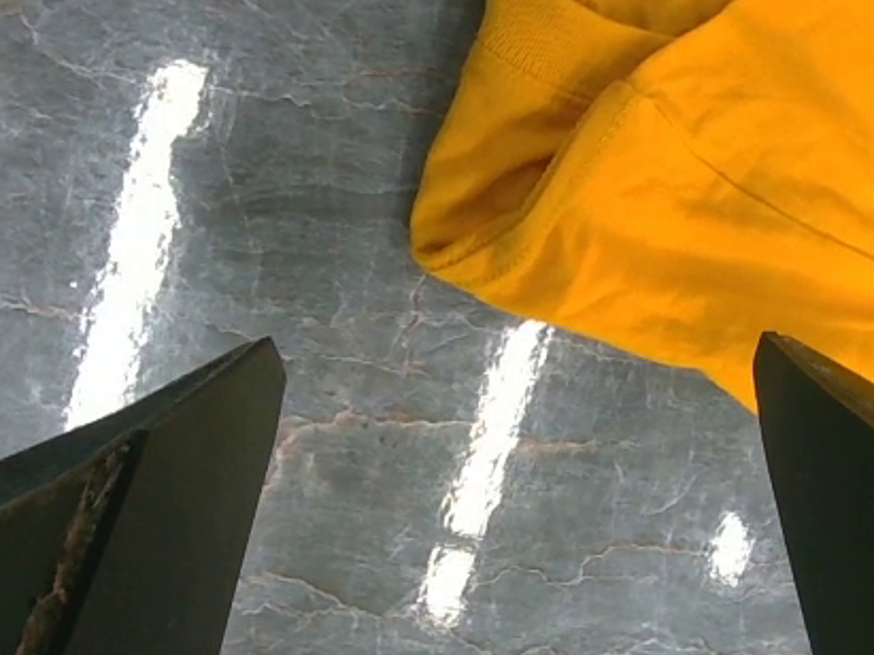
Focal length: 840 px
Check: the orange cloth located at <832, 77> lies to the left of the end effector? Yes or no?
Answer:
no
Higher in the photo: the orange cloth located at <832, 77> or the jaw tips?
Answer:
the orange cloth located at <832, 77>
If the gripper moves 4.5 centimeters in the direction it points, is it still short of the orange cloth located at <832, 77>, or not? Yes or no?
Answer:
yes
